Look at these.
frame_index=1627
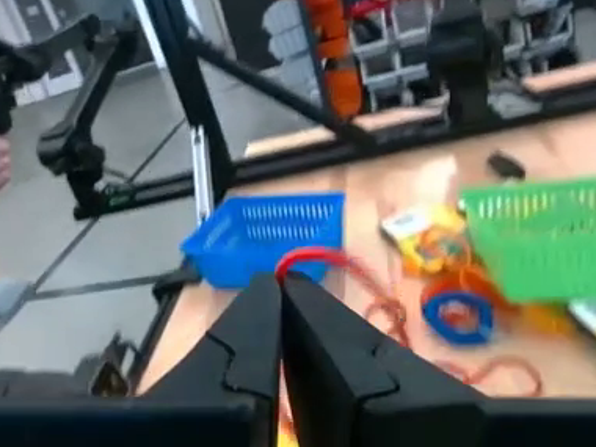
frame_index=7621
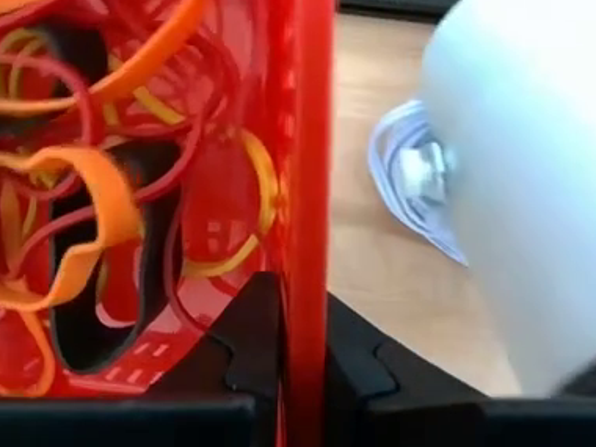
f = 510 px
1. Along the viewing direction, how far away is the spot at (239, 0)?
5.2 inches
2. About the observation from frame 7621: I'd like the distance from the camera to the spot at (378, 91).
11.8 inches
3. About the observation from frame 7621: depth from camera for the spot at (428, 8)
11.5 inches
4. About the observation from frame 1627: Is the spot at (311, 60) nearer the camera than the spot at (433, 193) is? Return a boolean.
false
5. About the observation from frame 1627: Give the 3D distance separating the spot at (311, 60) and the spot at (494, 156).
87.4 inches
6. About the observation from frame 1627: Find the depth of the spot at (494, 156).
24.2 inches
